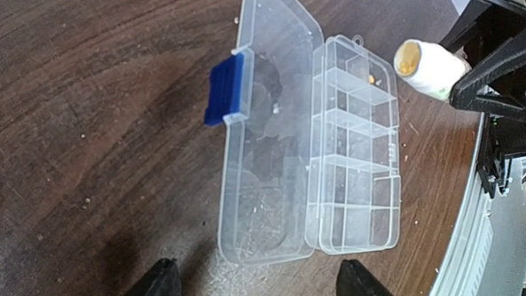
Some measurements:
left or right of the gripper, the blue rectangular latch seen at x=225, y=79?
left
Work out how much the end effector should move sideways and vertically to point at the lid seen at x=263, y=86. Answer in m. No need to be exact.
0.00 to the right and 0.05 up
Up or down relative to the camera picture to get the arm pointing at the blue rectangular latch seen at x=225, y=79?
up
I need the approach-axis distance from the fingertips to the lid seen at x=263, y=86. Answer in m. No need to be exact.
0.05
